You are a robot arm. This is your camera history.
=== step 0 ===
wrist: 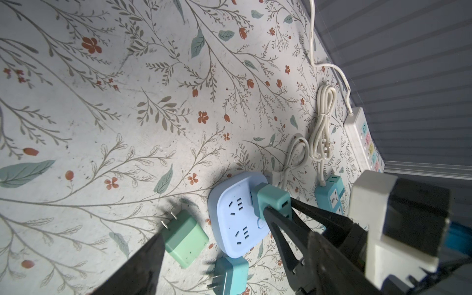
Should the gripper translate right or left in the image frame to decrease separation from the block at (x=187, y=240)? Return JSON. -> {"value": "left"}
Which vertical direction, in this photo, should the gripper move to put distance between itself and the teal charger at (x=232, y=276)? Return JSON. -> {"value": "up"}
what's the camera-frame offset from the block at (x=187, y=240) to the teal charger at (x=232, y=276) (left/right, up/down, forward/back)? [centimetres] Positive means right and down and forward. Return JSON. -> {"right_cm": 5.1, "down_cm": 6.6, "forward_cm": 3.7}
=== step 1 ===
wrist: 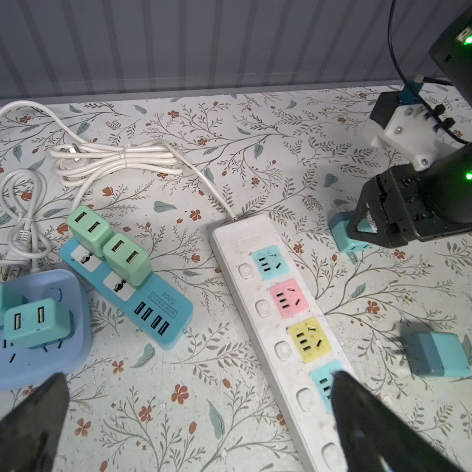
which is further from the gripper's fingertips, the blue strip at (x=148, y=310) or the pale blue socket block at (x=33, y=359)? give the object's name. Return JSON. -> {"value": "pale blue socket block"}
